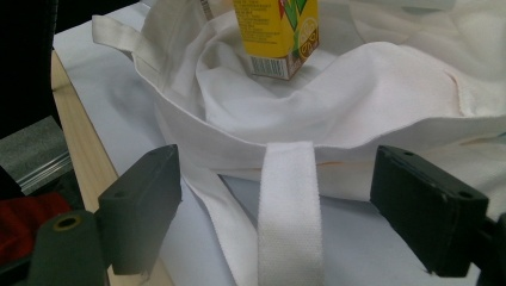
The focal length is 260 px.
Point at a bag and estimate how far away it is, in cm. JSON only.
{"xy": [397, 85], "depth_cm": 18.8}
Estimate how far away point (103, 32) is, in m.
0.217
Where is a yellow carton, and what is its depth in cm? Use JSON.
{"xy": [278, 22], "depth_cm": 18.7}
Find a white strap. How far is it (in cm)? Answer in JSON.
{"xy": [290, 253], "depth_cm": 7.0}
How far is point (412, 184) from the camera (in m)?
0.079
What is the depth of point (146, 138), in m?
0.243
